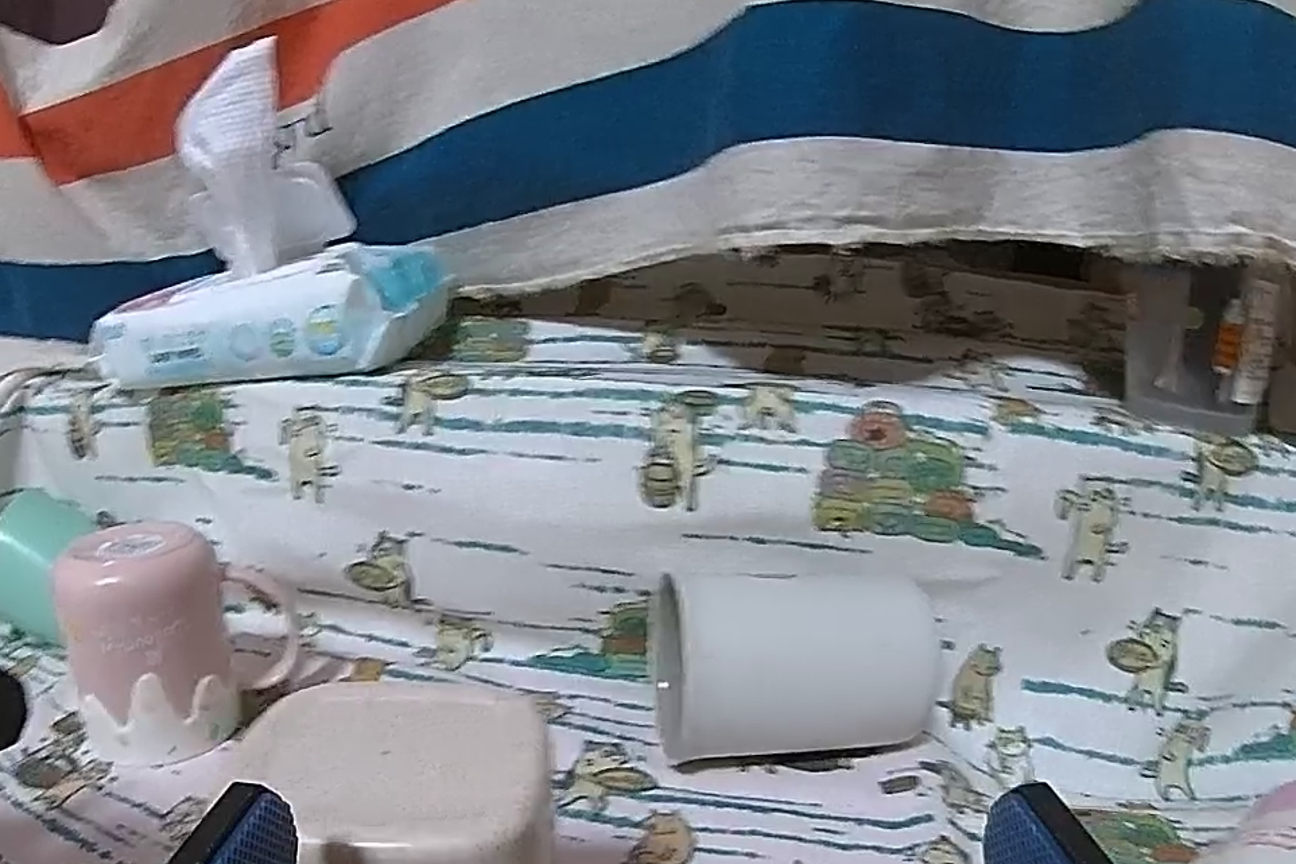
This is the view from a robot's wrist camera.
If tape were laid horizontally from the left edge of the picture, which would it reach using less tape, the mint cup at (26,550) or the white cup at (794,665)?
the mint cup
Suppose a straight sweep across the picture passes the mint cup at (26,550) and then the white cup at (794,665). Does it end on the right or left side?
right
